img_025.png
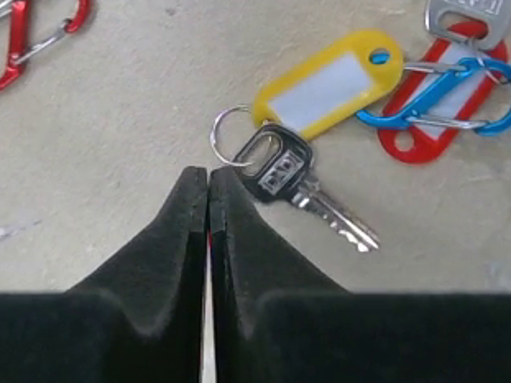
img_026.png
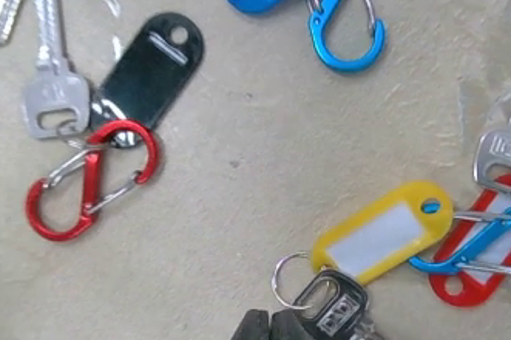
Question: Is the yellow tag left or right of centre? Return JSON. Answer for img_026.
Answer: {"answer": "right"}

